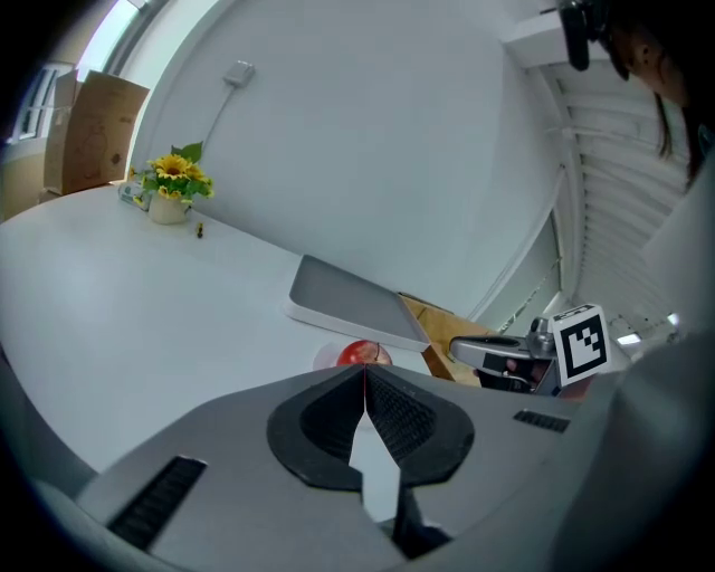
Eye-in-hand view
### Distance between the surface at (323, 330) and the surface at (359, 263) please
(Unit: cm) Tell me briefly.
~50.2 centimetres

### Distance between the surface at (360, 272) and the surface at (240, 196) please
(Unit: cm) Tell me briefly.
~59.6 centimetres

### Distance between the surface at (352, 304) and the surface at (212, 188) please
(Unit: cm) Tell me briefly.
~66.5 centimetres

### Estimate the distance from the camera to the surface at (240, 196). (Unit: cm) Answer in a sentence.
It's roughly 50.4 centimetres from the lens.

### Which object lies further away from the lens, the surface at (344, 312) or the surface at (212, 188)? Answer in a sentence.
The surface at (212, 188) is further.

